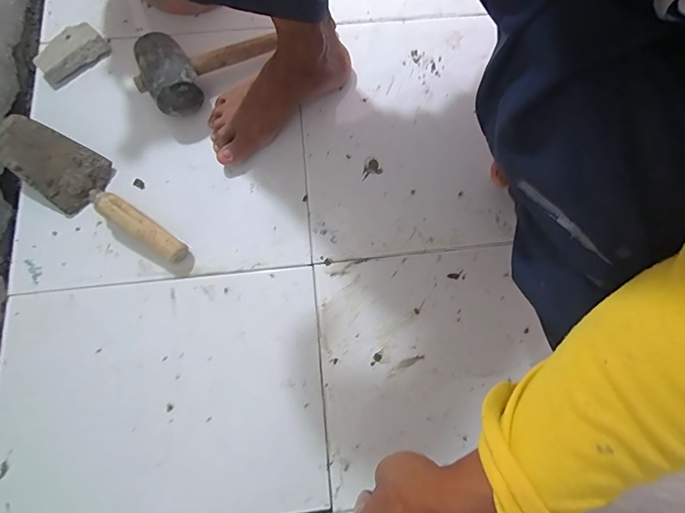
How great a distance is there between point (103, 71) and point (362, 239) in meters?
0.49

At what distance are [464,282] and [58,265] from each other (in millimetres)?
553

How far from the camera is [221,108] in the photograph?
0.57m

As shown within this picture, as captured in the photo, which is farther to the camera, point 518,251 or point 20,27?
point 20,27

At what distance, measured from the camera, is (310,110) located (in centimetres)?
58.6

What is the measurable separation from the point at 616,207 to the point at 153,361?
52.5 centimetres

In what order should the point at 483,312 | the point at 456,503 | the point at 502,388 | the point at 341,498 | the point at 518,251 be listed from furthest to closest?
1. the point at 483,312
2. the point at 341,498
3. the point at 518,251
4. the point at 502,388
5. the point at 456,503

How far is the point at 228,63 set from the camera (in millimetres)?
582

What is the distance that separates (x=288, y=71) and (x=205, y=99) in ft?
0.49

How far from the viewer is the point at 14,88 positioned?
0.62 metres

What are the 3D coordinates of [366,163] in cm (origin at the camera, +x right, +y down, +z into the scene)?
(3.7, -14.0, 57.0)

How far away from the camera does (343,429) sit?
48.7cm

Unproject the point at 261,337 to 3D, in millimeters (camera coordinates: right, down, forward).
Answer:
(-105, 105, 513)

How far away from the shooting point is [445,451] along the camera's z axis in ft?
1.56

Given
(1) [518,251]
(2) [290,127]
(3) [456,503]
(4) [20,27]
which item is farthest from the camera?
(4) [20,27]

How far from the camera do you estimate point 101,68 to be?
61.6 cm

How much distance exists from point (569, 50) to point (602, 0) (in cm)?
4.9

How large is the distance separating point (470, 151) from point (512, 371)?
321 mm

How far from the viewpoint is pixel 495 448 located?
239 mm

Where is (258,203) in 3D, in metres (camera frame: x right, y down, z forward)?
(-0.119, -0.077, 0.557)

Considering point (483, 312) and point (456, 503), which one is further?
point (483, 312)

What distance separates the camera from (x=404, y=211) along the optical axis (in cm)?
54.9

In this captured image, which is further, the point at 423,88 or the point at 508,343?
the point at 423,88
